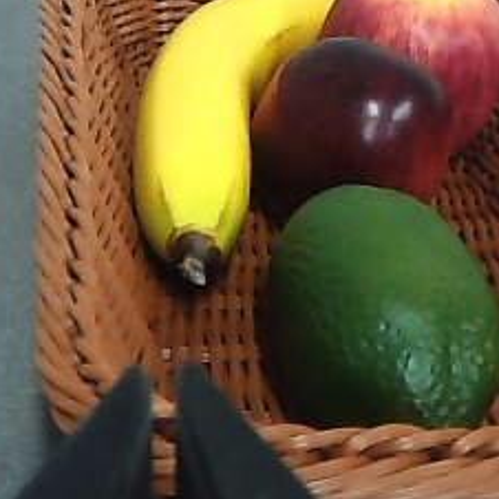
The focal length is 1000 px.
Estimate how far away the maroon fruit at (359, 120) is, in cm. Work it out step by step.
Actual size ≈ 6.1 cm
Opposite edges: (251, 135), (451, 108)
Size in pixels = √((451 − 251)² + (135 − 108)²) = 202 px
Depth = focal length × actual size / size in pixels = 1000 × 6.1 / 202 = 30.2 cm
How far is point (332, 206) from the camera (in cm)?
27.1
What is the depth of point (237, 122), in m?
0.314
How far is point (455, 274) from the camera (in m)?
0.249
